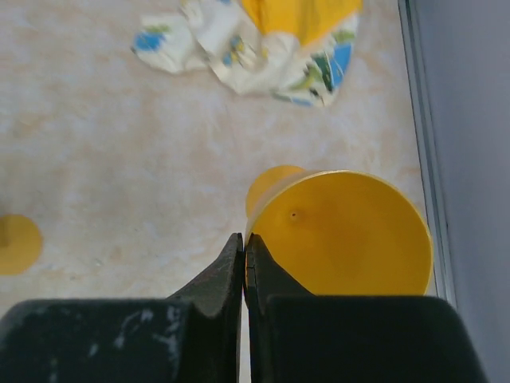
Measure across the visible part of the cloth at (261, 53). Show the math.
Physical size ≈ 28.6 cm
Edges: (135, 53), (351, 53)
Size in pixels = 351 - 135 = 216 px
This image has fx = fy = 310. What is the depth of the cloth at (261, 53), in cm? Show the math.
Depth = focal length × physical size / size in pixels = 310 × 28.6 / 216 = 41.0 cm
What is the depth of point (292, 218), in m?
0.193
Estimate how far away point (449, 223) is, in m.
0.443
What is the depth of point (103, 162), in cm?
40.9
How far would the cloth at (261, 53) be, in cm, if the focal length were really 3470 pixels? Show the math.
Depth = focal length × physical size / size in pixels = 3470 × 28.6 / 216 = 459.5 cm
